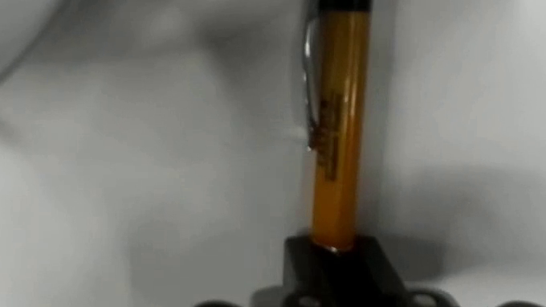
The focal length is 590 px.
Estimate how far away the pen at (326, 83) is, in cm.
15.5
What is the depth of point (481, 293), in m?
0.181
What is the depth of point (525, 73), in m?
0.157
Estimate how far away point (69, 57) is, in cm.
15.6
